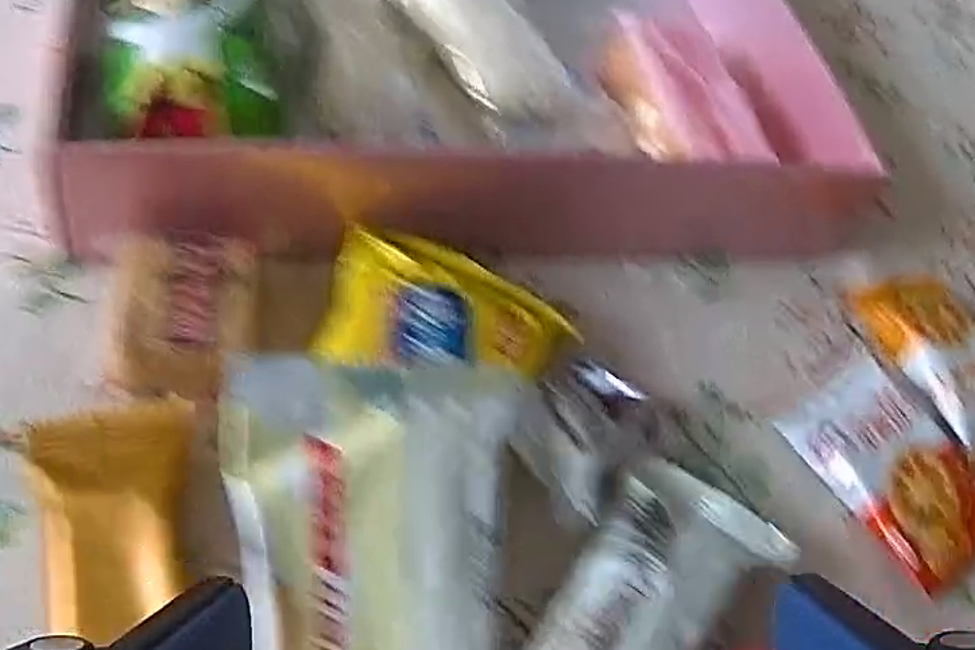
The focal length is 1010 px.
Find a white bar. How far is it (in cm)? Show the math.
Pixel: (371, 521)
Edge pixels: (237, 556), (502, 571)
Span in the image = √((502 - 237)² + (571 - 556)²) = 265 px
Physical span ≈ 5.6 cm
Distance = focal length · physical span / span in the image = 1010 · 5.6 / 265 = 21.3 cm
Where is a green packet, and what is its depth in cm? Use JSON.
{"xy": [175, 62], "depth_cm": 24.2}
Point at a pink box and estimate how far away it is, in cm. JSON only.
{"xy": [465, 213], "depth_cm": 27.3}
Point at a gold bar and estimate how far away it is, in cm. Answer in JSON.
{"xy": [108, 507], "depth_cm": 20.6}
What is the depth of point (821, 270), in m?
0.328
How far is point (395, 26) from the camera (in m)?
0.310
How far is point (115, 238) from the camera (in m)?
0.246
